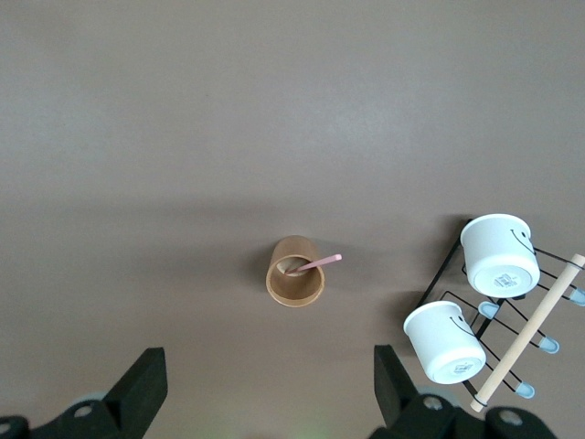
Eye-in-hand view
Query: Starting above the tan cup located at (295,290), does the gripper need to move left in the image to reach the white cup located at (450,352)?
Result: No.
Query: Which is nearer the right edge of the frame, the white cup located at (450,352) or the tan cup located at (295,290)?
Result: The white cup.
